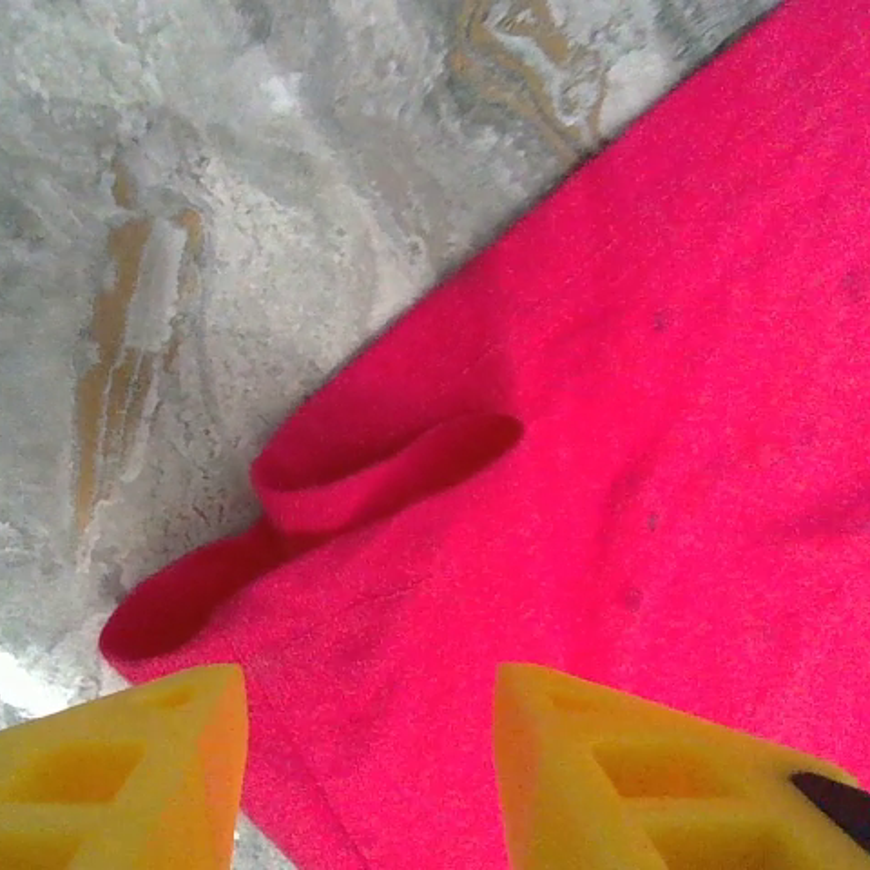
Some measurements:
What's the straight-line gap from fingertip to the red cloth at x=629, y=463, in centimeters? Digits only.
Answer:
8.0
